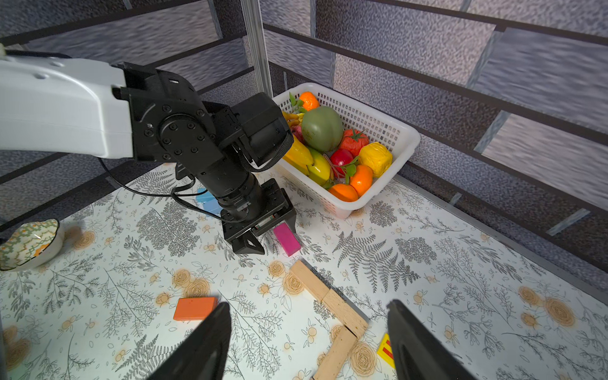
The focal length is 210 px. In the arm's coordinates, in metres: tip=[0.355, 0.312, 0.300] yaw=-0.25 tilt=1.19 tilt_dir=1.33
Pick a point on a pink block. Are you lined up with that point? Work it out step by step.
Pink block: at (290, 247)
Where the gripper would land if lowered straight down: (310, 368)
Gap right in the picture ≈ -0.037 m
Gap up in the picture ≈ 0.160 m
Picture right, in the arm's axes = (cos(yaw), sin(yaw)) = (cos(-0.25), sin(-0.25)) = (0.969, -0.247)
Picture up, in the arm's axes = (-sin(yaw), cos(yaw)) = (0.247, 0.969)
Move = gap right · picture right + gap up · picture up = -0.037 · (0.969, -0.247) + 0.160 · (0.247, 0.969) = (0.004, 0.164) m
Target = tip + move = (0.355, 0.312) + (0.004, 0.164) = (0.359, 0.476) m
Distance to move = √(0.004² + 0.164²) = 0.164 m
Lined up (within 0.02 m)? 0.164 ≥ 0.02, so no
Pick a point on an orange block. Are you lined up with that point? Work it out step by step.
Orange block: at (193, 309)
Where the gripper would land if lowered straight down: (310, 368)
Gap right in the picture ≈ -0.193 m
Gap up in the picture ≈ 0.068 m
Picture right, in the arm's axes = (cos(yaw), sin(yaw)) = (cos(-0.25), sin(-0.25)) = (0.969, -0.247)
Picture up, in the arm's axes = (-sin(yaw), cos(yaw)) = (0.247, 0.969)
Move = gap right · picture right + gap up · picture up = -0.193 · (0.969, -0.247) + 0.068 · (0.247, 0.969) = (-0.170, 0.114) m
Target = tip + move = (0.355, 0.312) + (-0.170, 0.114) = (0.185, 0.426) m
Distance to move = √((-0.170)² + 0.114²) = 0.205 m
Lined up (within 0.02 m)? 0.205 ≥ 0.02, so no
